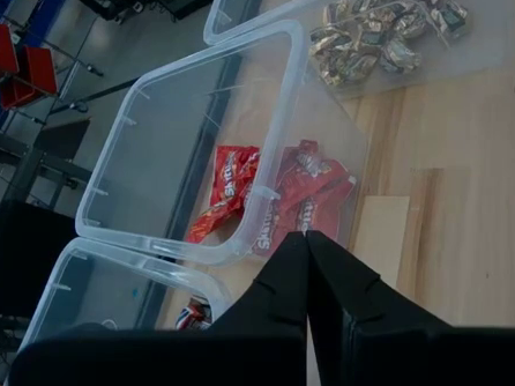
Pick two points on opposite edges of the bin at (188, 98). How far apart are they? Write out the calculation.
Actual span ~ 27.0 cm
Edge pixels: (94, 169), (355, 125)
Apparent span = sqrt((355 - 94)**2 + (169 - 125)**2) = 265 px
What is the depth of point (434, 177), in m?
0.31
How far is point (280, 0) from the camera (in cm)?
57.8
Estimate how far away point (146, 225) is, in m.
0.46
